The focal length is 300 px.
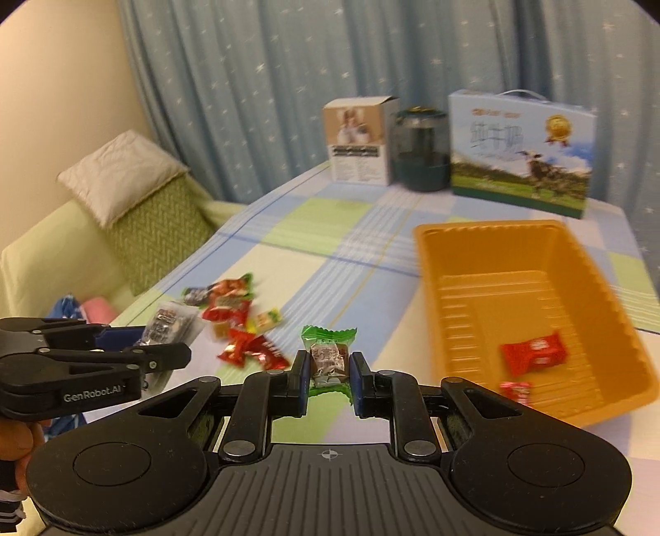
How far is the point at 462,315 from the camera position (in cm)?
33.0

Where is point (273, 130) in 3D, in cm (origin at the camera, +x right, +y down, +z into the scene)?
(-18.5, -52.8, 94.6)

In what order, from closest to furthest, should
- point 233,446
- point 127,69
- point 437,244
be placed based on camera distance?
point 233,446
point 437,244
point 127,69

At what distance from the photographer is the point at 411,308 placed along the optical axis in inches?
14.14

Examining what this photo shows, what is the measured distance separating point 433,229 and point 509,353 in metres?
0.17

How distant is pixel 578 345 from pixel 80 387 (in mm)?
417

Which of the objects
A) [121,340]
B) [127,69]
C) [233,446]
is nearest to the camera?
[233,446]

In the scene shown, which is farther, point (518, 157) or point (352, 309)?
point (518, 157)

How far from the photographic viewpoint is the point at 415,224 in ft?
1.63

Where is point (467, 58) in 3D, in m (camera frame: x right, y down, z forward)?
(0.297, -0.484, 0.476)

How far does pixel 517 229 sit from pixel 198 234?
1.14 metres

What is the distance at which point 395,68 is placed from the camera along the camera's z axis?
25.15 inches

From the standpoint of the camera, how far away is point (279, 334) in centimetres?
36.7

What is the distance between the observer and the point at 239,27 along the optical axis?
716mm

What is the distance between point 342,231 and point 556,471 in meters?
0.50

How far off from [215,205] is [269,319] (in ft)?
3.35

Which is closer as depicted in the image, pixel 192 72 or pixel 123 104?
pixel 192 72

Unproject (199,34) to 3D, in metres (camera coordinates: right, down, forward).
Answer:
(-0.501, -0.975, 0.823)

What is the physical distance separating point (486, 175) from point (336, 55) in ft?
1.76

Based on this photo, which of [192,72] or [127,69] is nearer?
[192,72]

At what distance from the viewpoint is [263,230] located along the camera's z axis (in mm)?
572

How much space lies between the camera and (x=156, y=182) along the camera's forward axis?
1023 millimetres

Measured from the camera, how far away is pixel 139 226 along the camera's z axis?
1.00 metres
